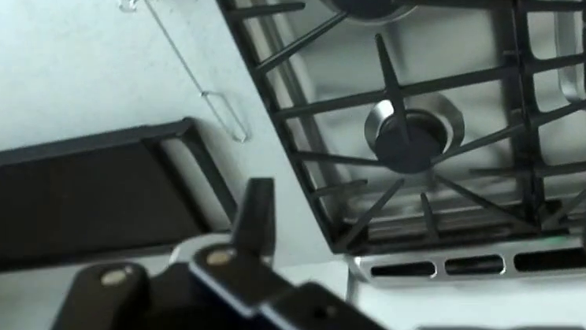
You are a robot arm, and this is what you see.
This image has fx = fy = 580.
Query: How far from the camera would you say point <357, 40> is? (in centimeters) Leave out the unit.
Result: 61.1
Query: Distance between point <441, 158> and point <357, 40> please
(in centimeters) Leave out the unit.
Result: 19.0
Query: Find the distance between point <164, 305> and the camera. (in centimeters) Leave out the unit.
Result: 11.2
Query: Can you tell how far point <148, 240> is from the camera? (in centimeters) Leave out the unit.
Result: 85.2
